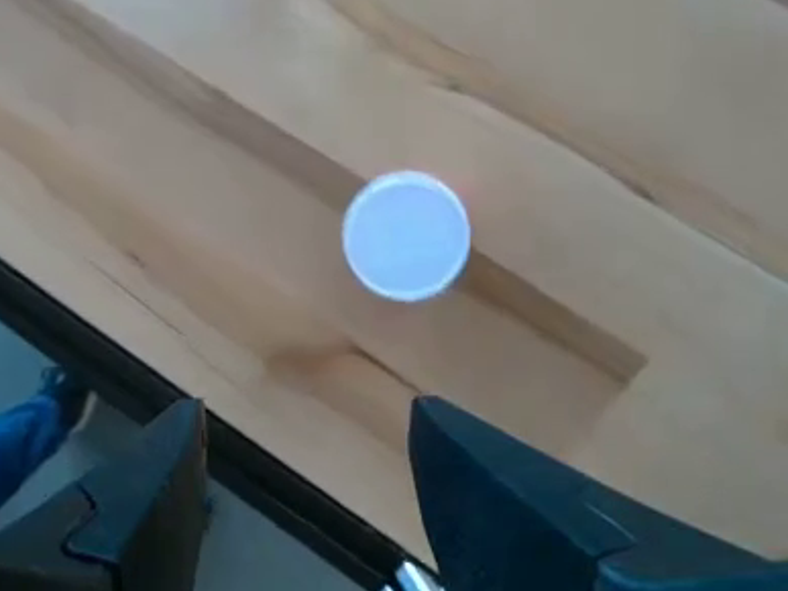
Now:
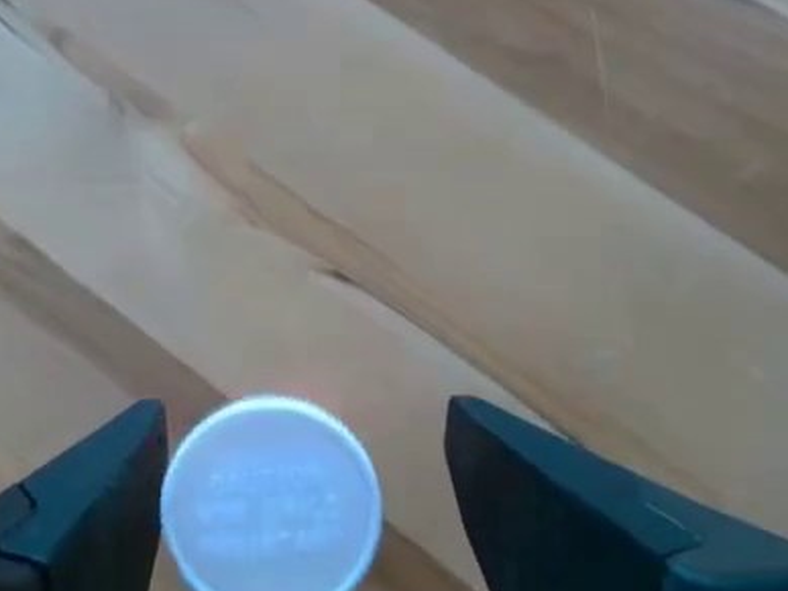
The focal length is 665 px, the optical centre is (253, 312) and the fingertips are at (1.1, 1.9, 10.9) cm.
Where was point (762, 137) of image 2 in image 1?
out of view
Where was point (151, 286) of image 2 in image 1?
[313, 112]
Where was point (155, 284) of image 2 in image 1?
[316, 110]
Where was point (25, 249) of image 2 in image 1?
[221, 99]
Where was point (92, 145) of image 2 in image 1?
[257, 10]
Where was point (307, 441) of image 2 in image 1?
[422, 203]
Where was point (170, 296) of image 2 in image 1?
[327, 118]
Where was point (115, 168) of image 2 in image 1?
[275, 25]
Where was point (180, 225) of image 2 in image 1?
[329, 62]
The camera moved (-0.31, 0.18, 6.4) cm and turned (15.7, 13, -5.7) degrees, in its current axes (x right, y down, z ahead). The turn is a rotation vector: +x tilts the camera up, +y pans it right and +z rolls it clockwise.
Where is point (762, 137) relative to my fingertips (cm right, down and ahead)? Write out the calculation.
Match in image 1: out of view, so can't triangulate
Depth ≈ 13.6 cm
Right of the camera ≈ 10.6 cm
Down from the camera ≈ -3.6 cm
Offset = (right, down, depth) - fingertips = (10.6, -3.6, 13.6) - (1.1, 1.9, 10.9) = (9.5, -5.5, 2.7) cm
Between the fingers? no
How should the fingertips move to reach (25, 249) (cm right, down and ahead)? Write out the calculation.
Match in image 1: (221, 99)
Lens distortion: small
With the camera's turn undone = (221, 99) rotated by (-15.7, -13, 5.7) degrees = (83, 275)
Shift in x = 83 - 25 = 58 px
Pixels from centre = 83 - 253 = -170 px
Depth = (focal length · move right - pixels from centre · move ahead) / shift = (665 · (-0.31) - (-170) · 6.4) / 58 = (-206.15 - (-1088)) / 58 = 881.85 / 58 = 15.2 cm
Right of the camera = (x - centre x) · depth / focal length = (25 - 253) · 15.2 / 665 = -5.2 cm
Down from the camera = (y - centre y) · depth / focal length = (249 - 312) · 15.2 / 665 = -1.4 cm
Offset = (right, down, depth) - fingertips = (-5.2, -1.4, 15.2) - (1.1, 1.9, 10.9) = (-6.3, -3.3, 4.3) cm
Between the fingers? no
